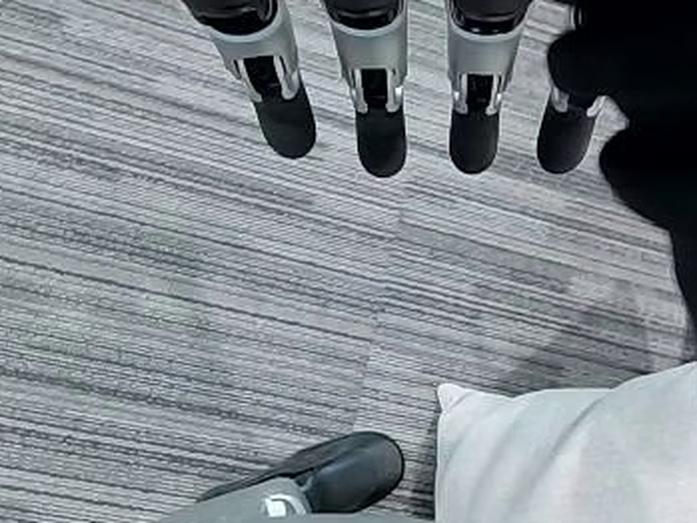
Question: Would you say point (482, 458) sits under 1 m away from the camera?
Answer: Yes

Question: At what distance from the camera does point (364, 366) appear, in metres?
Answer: 0.585 m

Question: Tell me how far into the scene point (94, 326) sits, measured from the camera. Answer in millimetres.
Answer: 570 mm

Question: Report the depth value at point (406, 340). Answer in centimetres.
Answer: 59.4 cm

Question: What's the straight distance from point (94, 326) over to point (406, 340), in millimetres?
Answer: 276 mm

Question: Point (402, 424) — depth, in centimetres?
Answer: 57.6 cm

